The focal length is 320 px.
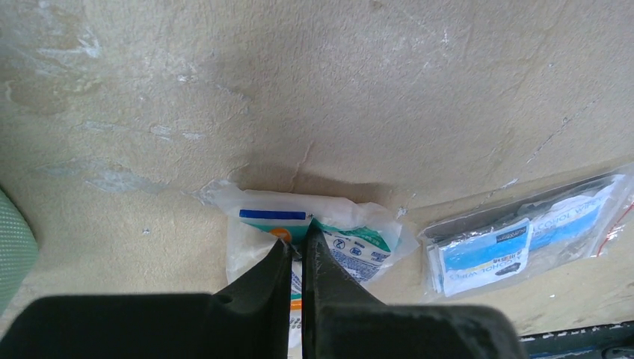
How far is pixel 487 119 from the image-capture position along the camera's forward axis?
126 millimetres

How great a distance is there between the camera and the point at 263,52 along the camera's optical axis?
3.76 inches

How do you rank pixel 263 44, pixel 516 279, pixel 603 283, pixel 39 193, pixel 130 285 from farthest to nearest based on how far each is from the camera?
pixel 603 283 > pixel 516 279 > pixel 130 285 > pixel 39 193 > pixel 263 44

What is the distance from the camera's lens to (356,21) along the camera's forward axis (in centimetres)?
9.3

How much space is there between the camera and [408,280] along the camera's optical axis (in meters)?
0.213

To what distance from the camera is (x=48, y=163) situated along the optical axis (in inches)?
4.38

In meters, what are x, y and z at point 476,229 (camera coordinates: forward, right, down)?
(0.165, 0.080, 0.024)

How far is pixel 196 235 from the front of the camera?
15.0 centimetres

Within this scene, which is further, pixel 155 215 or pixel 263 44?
pixel 155 215

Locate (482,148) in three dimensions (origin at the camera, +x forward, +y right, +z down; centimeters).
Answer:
(13.7, 6.9, -1.5)

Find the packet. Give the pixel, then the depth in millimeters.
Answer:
(351,235), 142 millimeters

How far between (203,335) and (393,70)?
9.7 cm

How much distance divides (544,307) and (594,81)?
0.249 m

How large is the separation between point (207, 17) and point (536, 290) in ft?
0.980

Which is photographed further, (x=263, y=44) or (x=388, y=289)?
(x=388, y=289)

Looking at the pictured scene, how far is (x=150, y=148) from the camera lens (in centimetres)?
11.3

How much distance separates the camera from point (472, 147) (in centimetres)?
13.5

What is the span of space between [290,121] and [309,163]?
0.070 ft
